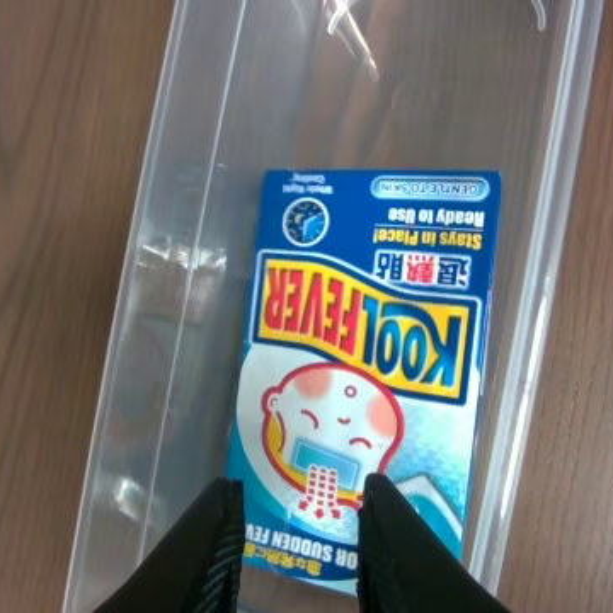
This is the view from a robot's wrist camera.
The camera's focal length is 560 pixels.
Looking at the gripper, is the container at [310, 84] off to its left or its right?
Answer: Right.
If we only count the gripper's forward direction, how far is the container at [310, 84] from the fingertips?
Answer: 224 millimetres.
